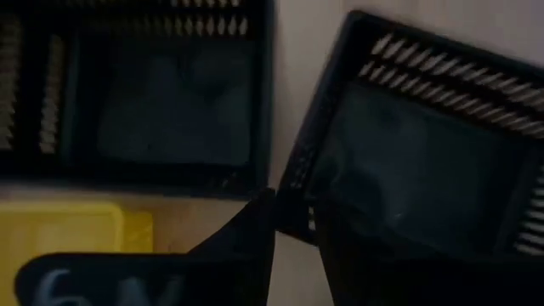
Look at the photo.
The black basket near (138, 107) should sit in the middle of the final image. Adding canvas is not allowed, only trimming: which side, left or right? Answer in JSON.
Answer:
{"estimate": "right"}
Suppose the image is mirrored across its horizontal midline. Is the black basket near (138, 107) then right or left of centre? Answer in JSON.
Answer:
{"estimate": "left"}
